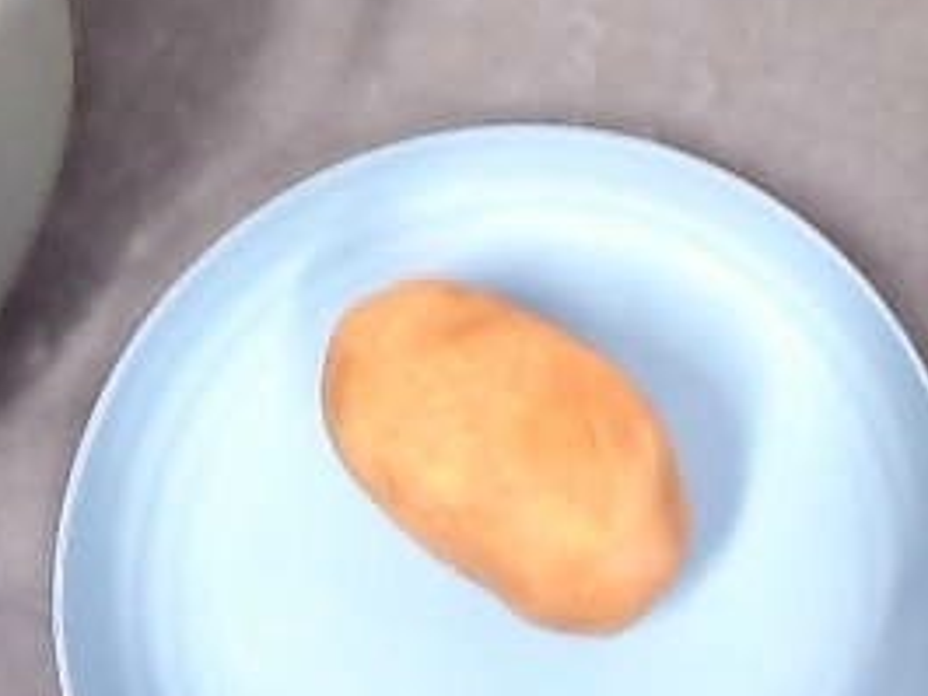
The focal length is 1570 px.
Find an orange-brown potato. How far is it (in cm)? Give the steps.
Position in the image: (502, 442)
Edges: (338, 332), (679, 565)
Apparent size = √((679 - 338)² + (565 - 332)²) = 413 px
Actual size ≈ 8.7 cm
Depth = focal length × actual size / apparent size = 1570 × 8.7 / 413 = 33.1 cm
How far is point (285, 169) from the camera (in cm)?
41.2
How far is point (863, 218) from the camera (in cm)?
38.8
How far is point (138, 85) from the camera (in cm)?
42.6
